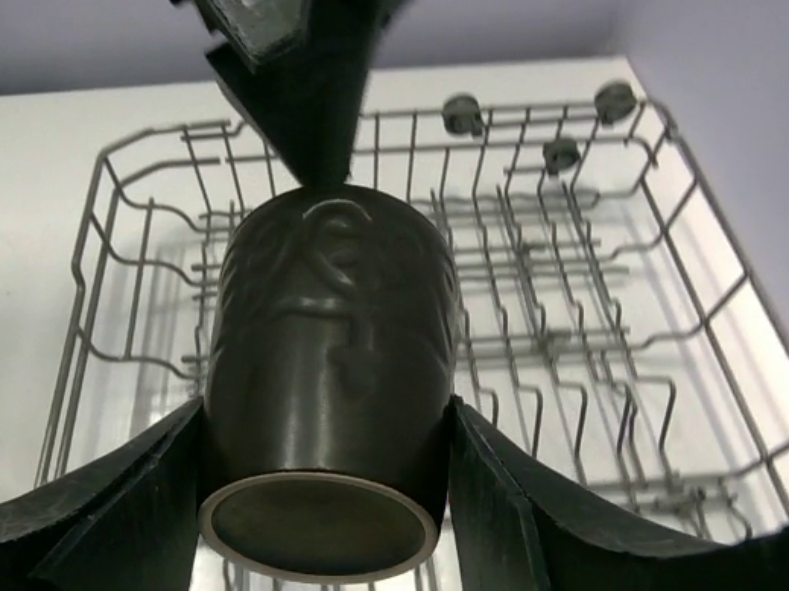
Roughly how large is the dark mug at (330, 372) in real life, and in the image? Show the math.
Real span ~ 9.6 cm
Edge pixels: (315, 581), (345, 186)
Span in pixels = sqrt((345 - 315)**2 + (581 - 186)**2) = 396 px
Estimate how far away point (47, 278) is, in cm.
49.6
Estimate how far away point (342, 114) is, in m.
0.20
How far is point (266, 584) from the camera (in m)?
0.36
